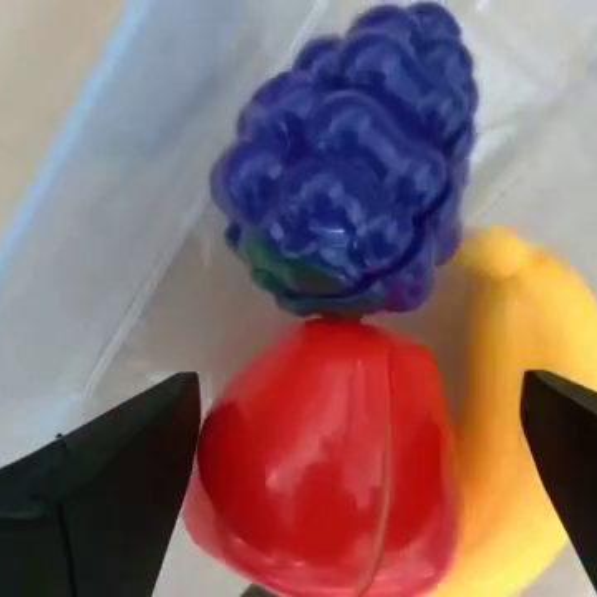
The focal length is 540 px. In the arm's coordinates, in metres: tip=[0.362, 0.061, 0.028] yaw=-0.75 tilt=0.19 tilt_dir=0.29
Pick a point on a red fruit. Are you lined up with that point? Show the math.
Red fruit: pixel (322, 496)
Where the gripper would land: (360, 392)
Offset right in the picture: about -0.010 m
Offset up in the picture: about -0.011 m
Picture right, in the arm's axes = (cos(yaw), sin(yaw)) = (cos(-0.75), sin(-0.75)) = (0.732, -0.682)
Picture up, in the arm's axes = (-sin(yaw), cos(yaw)) = (0.682, 0.732)
Move = offset right * picture right + offset up * picture up = -0.010 * (0.732, -0.682) + (-0.011) * (0.682, 0.732) = (-0.015, -0.001) m
Goal = tip + move = (0.362, 0.061) + (-0.015, -0.001) = (0.347, 0.060) m
Length of the move = sqrt((-0.015)^2 + (-0.001)^2) = 0.015 m
Lined up (within 0.02 m)? 0.015 < 0.02, so yes
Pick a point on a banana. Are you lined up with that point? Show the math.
Banana: pixel (539, 329)
Where the gripper would land: (360, 392)
Offset right in the picture: about 0.039 m
Offset up in the picture: about 0.011 m
Picture right, in the arm's axes = (cos(yaw), sin(yaw)) = (cos(-0.75), sin(-0.75)) = (0.732, -0.682)
Picture up, in the arm's axes = (-sin(yaw), cos(yaw)) = (0.682, 0.732)
Move = offset right * picture right + offset up * picture up = 0.039 * (0.732, -0.682) + 0.011 * (0.682, 0.732) = (0.036, -0.019) m
Goal = tip + move = (0.362, 0.061) + (0.036, -0.019) = (0.398, 0.042) m
Length of the move = sqrt(0.036^2 + (-0.019)^2) = 0.041 m
Lined up (within 0.02 m)? 0.041 >= 0.02, so no
